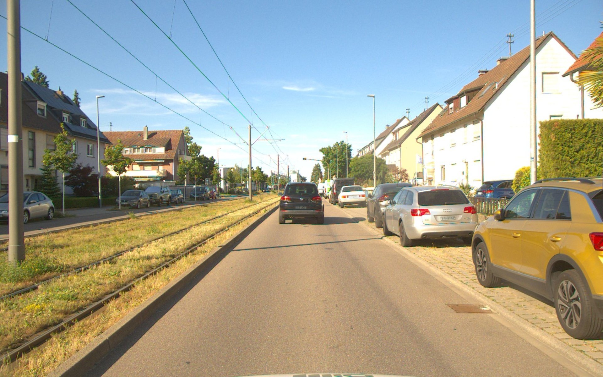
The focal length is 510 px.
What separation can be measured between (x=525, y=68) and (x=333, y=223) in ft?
68.4

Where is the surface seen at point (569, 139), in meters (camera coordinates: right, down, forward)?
(6.26, -1.04, 12.05)

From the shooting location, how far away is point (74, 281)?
833 centimetres

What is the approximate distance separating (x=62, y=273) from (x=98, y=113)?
34942 mm

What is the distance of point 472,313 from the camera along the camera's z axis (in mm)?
6361

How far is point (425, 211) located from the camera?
1203 cm

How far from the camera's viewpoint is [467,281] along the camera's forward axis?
8288mm

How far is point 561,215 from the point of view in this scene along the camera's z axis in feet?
18.8

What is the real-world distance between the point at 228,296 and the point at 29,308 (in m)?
2.49

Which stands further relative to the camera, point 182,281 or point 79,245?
point 79,245

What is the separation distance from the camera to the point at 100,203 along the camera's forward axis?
41420 mm

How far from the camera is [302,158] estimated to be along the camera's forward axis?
79843 millimetres

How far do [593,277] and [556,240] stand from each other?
0.77 meters

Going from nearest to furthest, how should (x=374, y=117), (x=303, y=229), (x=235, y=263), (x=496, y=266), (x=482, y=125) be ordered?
(x=496, y=266) → (x=235, y=263) → (x=303, y=229) → (x=482, y=125) → (x=374, y=117)

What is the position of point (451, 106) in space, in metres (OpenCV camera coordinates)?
(12.72, -6.65, 44.47)

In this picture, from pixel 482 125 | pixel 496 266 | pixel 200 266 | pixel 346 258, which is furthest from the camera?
pixel 482 125

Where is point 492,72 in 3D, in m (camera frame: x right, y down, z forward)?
(15.41, -8.92, 41.91)

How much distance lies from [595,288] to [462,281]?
3.41m

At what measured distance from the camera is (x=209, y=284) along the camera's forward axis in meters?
7.96

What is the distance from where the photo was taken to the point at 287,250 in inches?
478

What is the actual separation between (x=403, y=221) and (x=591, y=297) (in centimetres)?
813

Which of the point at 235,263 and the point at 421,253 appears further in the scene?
the point at 421,253
